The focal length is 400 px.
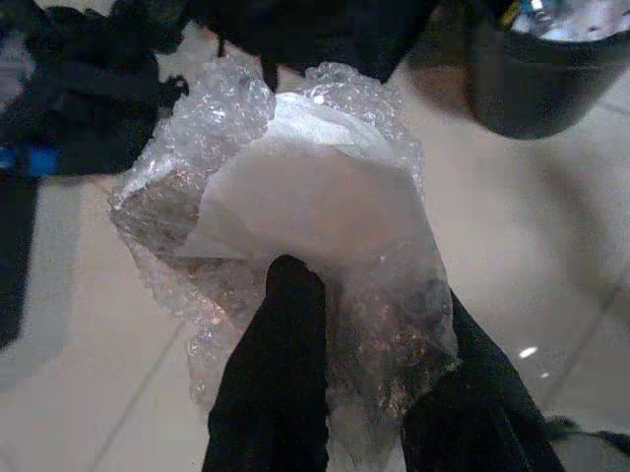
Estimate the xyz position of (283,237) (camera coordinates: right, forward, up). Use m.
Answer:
(-0.008, 0.089, -0.001)

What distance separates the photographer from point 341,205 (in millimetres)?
81

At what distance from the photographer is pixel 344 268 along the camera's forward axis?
0.271 feet

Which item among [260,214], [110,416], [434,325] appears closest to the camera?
[434,325]

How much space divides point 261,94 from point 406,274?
0.169 feet

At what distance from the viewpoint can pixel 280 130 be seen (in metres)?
0.09

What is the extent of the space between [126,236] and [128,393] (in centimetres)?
72.2

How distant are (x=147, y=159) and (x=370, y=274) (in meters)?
0.06

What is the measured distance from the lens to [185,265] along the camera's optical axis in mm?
109

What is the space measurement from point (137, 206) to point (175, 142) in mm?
19

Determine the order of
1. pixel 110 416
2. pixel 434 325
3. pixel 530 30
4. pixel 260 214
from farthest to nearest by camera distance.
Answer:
pixel 110 416 > pixel 530 30 > pixel 260 214 > pixel 434 325

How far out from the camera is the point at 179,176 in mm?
88

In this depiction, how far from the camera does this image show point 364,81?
109mm

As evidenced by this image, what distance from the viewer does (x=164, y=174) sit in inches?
3.48

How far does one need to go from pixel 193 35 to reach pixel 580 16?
0.72m

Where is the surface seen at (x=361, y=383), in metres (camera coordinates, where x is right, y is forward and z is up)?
(0.008, 0.073, -0.028)

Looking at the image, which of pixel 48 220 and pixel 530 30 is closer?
pixel 530 30

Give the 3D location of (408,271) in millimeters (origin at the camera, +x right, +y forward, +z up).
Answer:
(16, 71, -7)

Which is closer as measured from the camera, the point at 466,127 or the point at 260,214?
the point at 260,214

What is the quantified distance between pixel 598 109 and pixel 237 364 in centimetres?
73.5

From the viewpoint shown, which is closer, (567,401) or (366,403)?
(366,403)

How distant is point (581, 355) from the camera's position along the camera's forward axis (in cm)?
54.3

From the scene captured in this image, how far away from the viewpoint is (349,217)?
8.0 cm
